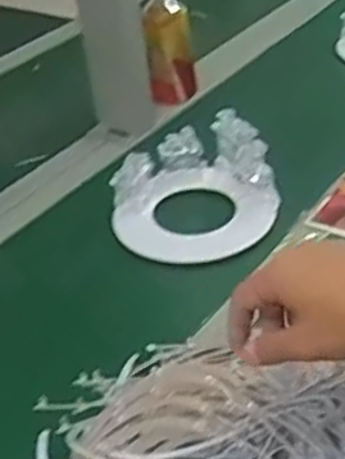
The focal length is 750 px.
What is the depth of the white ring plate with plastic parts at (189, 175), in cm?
90.1
